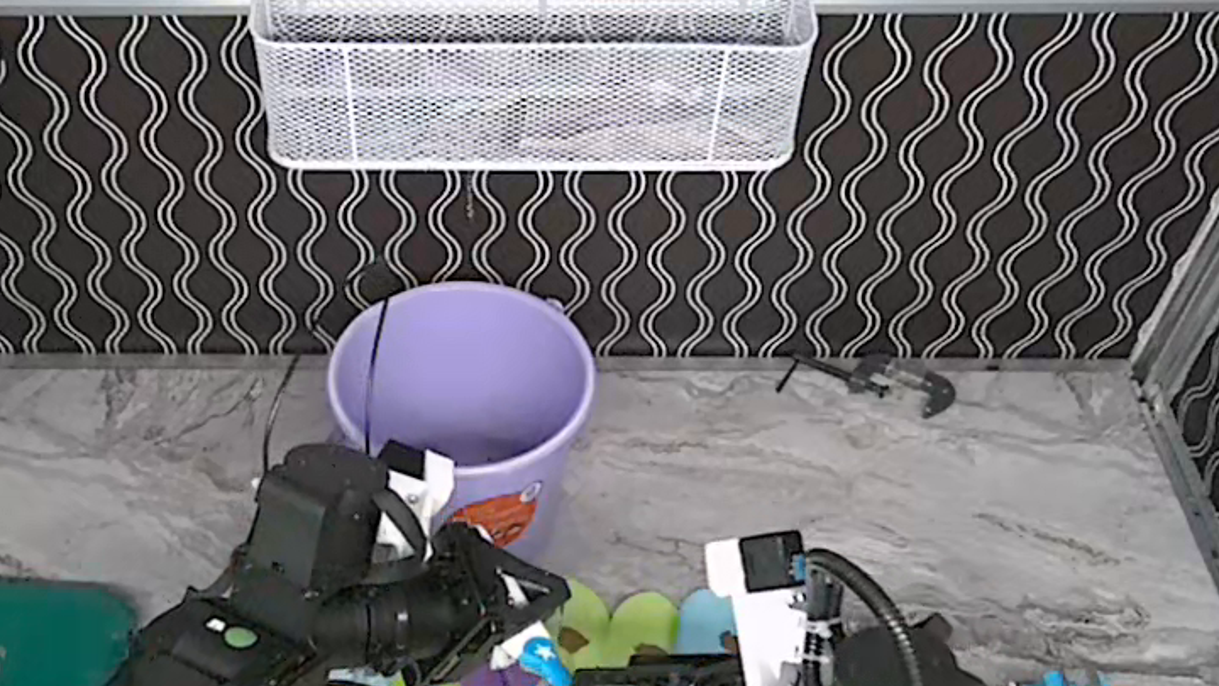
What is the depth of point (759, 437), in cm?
117.4
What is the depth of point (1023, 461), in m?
1.169
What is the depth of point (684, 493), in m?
1.135
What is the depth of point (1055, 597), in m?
1.070
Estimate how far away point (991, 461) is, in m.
1.167
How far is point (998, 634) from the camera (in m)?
1.042
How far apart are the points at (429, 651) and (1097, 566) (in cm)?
66.8
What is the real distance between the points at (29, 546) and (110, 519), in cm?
7.1
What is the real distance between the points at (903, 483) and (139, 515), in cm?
68.4
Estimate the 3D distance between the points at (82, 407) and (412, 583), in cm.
60.6
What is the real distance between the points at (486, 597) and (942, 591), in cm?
53.0
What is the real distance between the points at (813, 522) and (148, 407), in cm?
62.3
